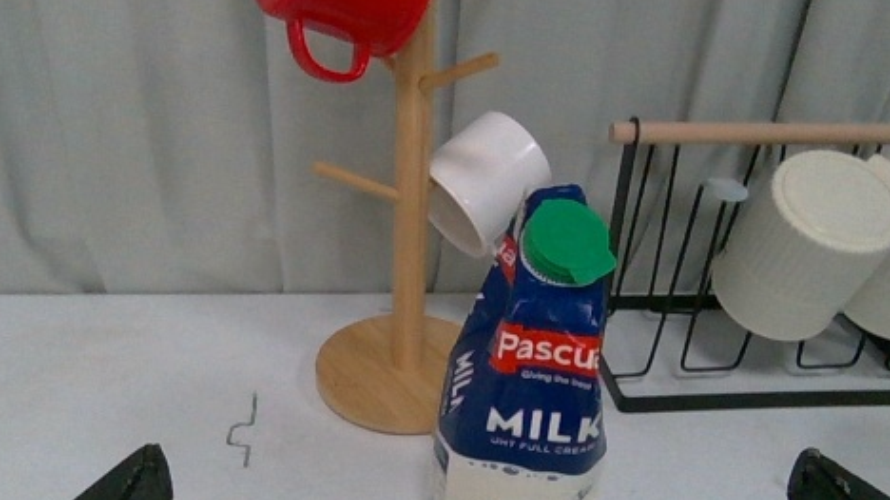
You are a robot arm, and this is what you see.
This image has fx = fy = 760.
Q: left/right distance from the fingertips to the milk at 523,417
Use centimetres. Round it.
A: 4 centimetres right.
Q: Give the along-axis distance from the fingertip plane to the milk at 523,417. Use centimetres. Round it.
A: 15 centimetres.
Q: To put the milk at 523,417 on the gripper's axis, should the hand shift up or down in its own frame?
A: Down.
